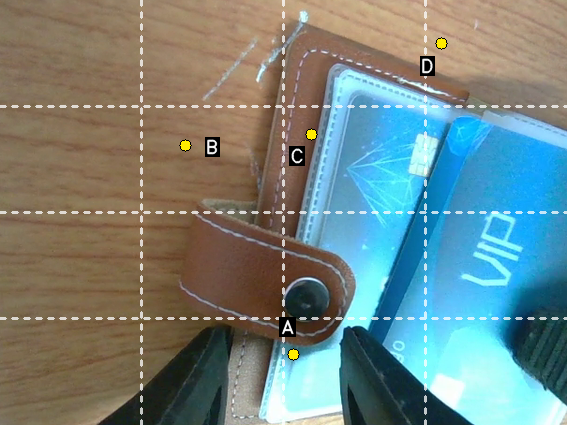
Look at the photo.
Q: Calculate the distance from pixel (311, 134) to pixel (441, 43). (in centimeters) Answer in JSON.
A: {"value_cm": 5.3}
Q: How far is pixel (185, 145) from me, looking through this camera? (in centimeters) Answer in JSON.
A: {"value_cm": 8.2}
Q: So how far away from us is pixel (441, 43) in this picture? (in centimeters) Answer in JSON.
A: {"value_cm": 10.6}
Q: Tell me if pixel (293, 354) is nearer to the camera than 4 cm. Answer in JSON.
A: {"value": false}
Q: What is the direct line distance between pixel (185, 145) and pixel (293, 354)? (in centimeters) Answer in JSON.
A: {"value_cm": 6.0}
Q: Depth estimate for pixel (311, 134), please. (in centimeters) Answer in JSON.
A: {"value_cm": 8.6}
